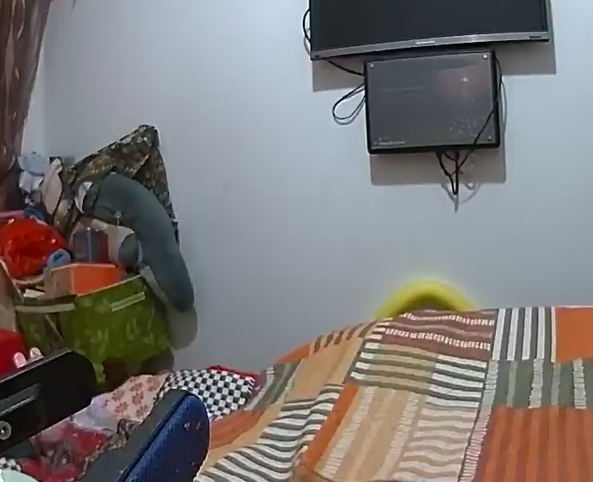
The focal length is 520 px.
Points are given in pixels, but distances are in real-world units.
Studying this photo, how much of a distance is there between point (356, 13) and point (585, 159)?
815mm

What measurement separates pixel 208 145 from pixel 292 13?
53.3cm

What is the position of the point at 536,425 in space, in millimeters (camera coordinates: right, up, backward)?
(293, -236, -571)

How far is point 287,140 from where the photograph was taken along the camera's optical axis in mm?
1683

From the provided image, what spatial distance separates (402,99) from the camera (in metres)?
1.44

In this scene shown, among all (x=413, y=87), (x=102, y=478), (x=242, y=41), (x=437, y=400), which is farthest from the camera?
(x=242, y=41)

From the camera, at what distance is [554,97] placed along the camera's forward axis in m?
1.33

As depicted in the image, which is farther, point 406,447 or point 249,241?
point 249,241

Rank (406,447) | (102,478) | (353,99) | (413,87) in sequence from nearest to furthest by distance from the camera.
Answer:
(102,478) → (406,447) → (413,87) → (353,99)

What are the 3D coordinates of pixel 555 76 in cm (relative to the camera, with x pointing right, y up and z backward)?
(73.3, 49.2, -131.8)

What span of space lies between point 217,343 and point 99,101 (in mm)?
1082

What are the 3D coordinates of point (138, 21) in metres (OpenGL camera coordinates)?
(-0.669, 0.854, -1.873)

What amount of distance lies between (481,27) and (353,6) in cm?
39.5

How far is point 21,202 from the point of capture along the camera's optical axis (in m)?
1.96

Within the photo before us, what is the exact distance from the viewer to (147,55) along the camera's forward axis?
1.87 meters

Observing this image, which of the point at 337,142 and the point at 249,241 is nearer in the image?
the point at 337,142

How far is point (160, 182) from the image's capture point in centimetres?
186.3

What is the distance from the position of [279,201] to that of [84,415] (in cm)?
93.0

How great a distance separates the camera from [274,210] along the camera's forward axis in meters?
1.73

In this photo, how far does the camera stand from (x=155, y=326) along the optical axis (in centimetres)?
183.5

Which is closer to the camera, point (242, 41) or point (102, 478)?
point (102, 478)

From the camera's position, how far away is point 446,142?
1405 mm

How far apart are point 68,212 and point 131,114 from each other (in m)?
0.45
